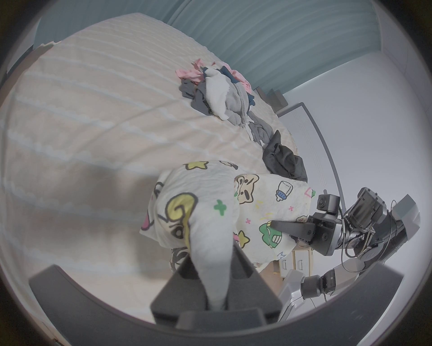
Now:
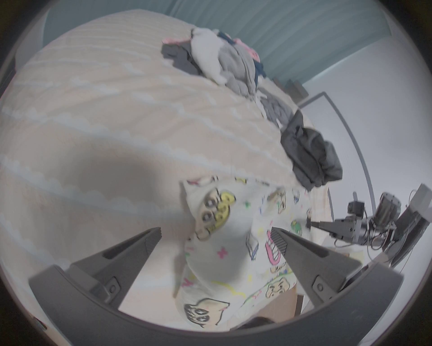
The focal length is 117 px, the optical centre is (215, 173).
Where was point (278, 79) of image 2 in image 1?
[261, 89]
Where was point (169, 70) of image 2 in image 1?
[191, 112]
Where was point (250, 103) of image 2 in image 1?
[242, 130]
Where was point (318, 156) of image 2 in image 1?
[289, 169]
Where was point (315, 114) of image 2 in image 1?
[292, 121]
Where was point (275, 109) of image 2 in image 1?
[259, 132]
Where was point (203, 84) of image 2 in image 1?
[213, 123]
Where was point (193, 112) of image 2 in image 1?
[213, 153]
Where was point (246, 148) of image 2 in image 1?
[242, 171]
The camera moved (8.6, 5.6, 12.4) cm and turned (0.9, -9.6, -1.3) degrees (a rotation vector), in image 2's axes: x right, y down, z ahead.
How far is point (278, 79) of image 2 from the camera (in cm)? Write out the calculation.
Match in image 1: (261, 89)
Lens distortion: too large to triangulate
Depth ~ 119.5 cm
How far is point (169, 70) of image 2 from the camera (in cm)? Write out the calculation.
Match in image 1: (191, 112)
Lens distortion: too large to triangulate
Depth ~ 19.3 cm
